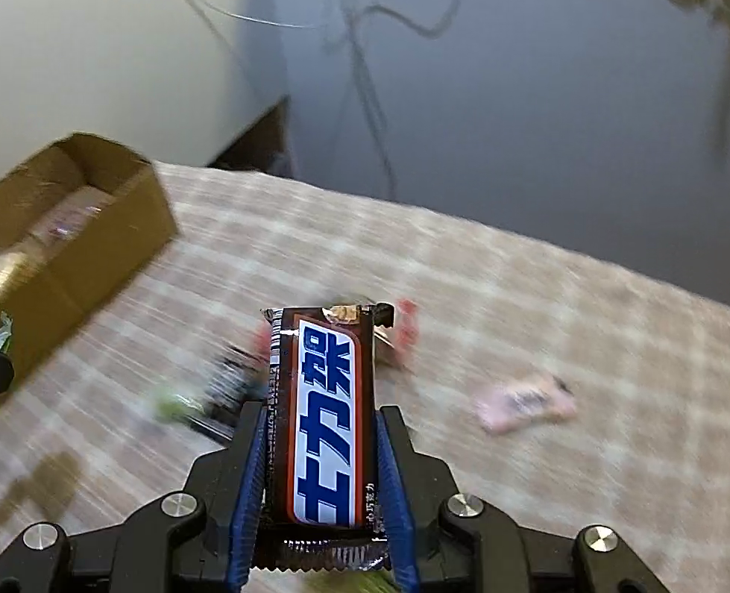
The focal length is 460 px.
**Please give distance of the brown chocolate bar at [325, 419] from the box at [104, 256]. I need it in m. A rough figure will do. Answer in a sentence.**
They're about 0.23 m apart.

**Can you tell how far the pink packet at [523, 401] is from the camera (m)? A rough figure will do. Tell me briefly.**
Around 0.22 m.

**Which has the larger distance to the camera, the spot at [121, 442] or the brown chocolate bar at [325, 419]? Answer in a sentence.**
My answer is the spot at [121, 442].

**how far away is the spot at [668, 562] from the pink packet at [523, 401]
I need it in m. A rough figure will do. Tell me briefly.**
Somewhere around 0.12 m.

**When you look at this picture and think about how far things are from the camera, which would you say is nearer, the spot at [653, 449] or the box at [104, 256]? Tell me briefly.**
the spot at [653, 449]

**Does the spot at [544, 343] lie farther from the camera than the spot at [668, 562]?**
yes

